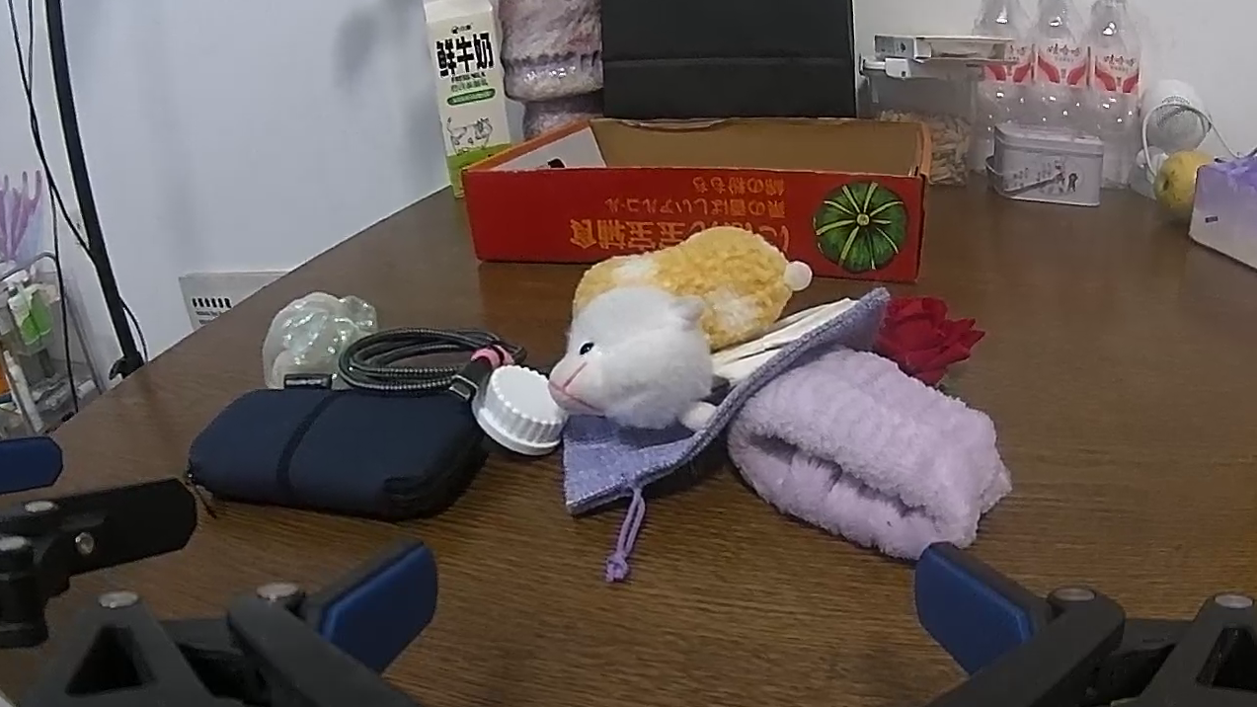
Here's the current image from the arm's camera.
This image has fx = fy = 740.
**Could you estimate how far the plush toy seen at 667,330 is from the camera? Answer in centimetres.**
27 centimetres

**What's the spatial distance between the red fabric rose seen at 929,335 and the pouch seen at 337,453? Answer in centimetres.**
26 centimetres

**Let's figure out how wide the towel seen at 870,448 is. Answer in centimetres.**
6 centimetres

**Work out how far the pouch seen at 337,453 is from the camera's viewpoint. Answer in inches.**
11 inches

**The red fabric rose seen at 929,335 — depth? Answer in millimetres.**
314 millimetres

